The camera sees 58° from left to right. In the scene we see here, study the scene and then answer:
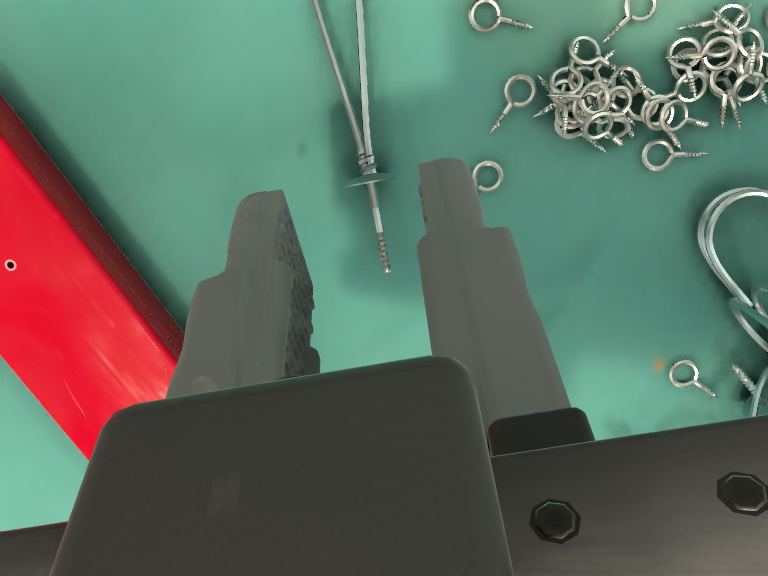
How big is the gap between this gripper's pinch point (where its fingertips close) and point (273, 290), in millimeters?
41

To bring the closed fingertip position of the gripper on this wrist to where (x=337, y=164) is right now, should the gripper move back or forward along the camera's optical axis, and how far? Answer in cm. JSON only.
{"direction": "forward", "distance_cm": 4.9}

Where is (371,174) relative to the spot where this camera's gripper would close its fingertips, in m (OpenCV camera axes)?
(0.001, -0.018, 0.038)

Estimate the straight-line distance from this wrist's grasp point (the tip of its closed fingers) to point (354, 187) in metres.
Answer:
0.05

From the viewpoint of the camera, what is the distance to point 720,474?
0.221ft

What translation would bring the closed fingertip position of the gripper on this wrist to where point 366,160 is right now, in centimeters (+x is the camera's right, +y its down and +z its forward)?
(0.0, -2.2, 3.9)

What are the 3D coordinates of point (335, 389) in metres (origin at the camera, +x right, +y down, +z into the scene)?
(-0.004, 0.008, 0.055)

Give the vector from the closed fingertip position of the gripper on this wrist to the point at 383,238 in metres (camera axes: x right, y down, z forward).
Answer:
(0.005, -0.001, 0.044)

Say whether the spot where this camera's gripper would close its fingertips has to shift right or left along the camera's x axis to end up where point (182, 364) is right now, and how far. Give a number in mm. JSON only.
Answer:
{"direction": "left", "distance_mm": 27}

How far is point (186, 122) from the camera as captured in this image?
8.07 inches

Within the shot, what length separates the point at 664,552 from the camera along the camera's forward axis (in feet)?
0.20

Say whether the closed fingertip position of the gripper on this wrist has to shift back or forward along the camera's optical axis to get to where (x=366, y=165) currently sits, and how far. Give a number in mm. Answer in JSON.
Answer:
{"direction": "forward", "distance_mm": 40}

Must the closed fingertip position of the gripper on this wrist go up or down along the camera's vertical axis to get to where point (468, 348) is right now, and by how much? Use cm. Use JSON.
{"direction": "down", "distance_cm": 2.2}

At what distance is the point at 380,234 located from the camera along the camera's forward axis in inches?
7.92

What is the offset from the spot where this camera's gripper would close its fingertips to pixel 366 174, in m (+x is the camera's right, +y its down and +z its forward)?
(0.000, -0.019, 0.040)

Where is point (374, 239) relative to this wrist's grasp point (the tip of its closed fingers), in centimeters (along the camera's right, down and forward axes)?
(0.2, -0.1, 5.4)

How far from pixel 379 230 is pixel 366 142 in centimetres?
2.5

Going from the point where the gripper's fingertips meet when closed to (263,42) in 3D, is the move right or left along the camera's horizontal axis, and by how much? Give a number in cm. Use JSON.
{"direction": "left", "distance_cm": 2.9}
